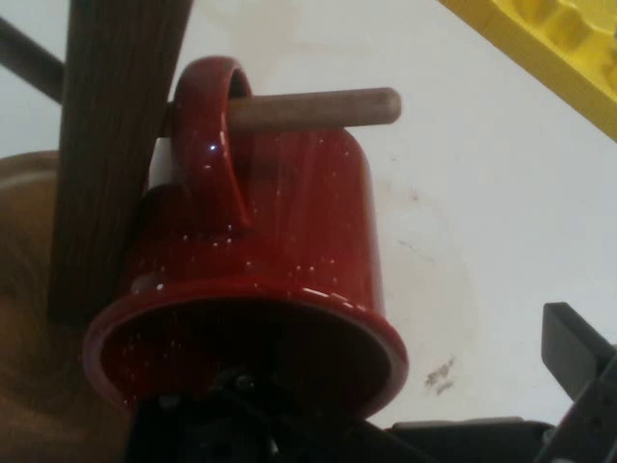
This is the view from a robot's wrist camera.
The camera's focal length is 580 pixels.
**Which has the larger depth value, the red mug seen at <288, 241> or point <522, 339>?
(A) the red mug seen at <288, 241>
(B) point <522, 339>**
(B) point <522, 339>

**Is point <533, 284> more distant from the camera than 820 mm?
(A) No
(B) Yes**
(A) No

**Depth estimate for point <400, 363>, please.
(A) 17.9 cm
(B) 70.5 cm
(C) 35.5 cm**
(A) 17.9 cm

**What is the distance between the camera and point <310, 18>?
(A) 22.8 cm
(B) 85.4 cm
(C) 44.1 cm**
(C) 44.1 cm

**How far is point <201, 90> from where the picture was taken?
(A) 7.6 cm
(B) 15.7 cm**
(B) 15.7 cm

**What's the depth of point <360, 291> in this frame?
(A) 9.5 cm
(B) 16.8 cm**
(B) 16.8 cm

